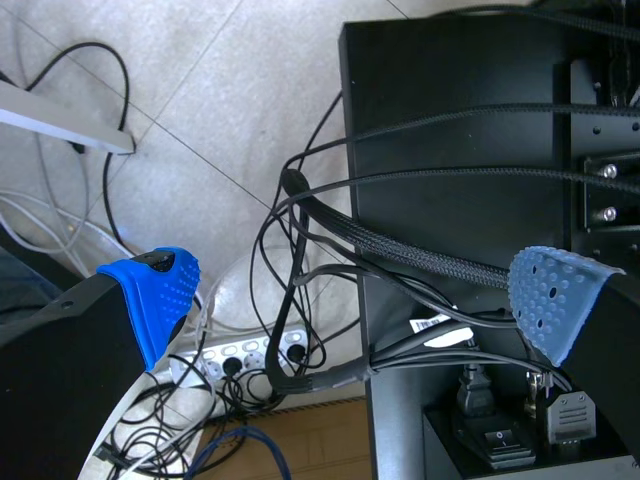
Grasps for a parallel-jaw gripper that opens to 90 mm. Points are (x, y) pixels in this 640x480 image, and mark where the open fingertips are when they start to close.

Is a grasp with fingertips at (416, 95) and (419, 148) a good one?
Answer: Yes

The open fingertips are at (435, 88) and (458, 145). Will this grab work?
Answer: Yes

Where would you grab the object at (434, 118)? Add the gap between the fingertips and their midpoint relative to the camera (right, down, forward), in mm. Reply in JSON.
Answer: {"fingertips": [[424, 96], [427, 146]], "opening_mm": 30, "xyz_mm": [64, -79, 244]}

